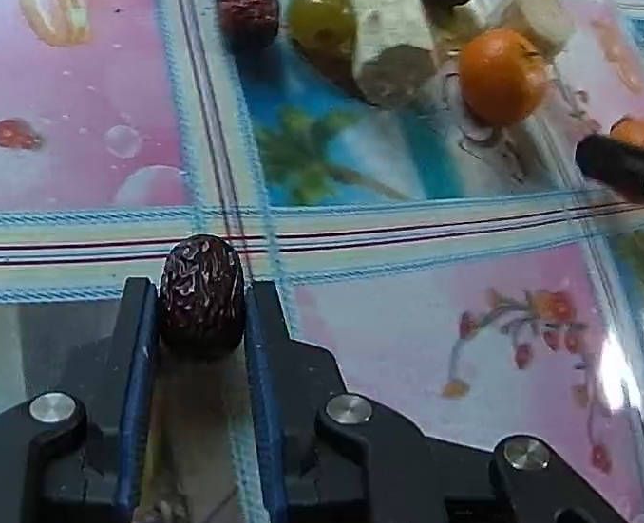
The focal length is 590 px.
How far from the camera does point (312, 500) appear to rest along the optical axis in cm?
7.3

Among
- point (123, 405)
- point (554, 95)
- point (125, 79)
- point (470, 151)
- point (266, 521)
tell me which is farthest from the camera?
point (554, 95)

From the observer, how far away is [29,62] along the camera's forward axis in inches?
5.40

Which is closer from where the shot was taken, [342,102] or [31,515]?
[31,515]

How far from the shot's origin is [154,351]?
10.5 centimetres

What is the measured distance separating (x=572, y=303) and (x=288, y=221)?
11.5 centimetres

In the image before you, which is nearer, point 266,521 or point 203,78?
point 266,521

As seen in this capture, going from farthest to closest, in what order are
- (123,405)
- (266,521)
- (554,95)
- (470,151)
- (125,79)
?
(554,95), (470,151), (125,79), (266,521), (123,405)

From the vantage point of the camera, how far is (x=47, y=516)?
0.210 feet

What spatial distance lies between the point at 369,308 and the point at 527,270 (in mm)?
70

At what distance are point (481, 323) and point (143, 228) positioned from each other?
0.105 meters

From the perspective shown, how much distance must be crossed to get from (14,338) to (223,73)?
0.322 ft

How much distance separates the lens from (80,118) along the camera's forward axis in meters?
0.139

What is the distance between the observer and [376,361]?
0.156 m

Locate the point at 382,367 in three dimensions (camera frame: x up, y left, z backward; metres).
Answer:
(-0.029, -0.017, -0.156)

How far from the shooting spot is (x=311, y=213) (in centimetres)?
16.3

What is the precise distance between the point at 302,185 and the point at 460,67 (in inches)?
3.37

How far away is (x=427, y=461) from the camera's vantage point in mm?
75

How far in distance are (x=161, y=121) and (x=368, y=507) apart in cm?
11.8

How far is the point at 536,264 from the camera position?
20.0 centimetres

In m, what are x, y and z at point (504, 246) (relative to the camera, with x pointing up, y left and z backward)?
(0.003, -0.063, -0.196)

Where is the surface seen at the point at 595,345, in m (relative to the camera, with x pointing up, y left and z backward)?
(-0.035, -0.102, -0.201)

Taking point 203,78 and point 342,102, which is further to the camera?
point 342,102
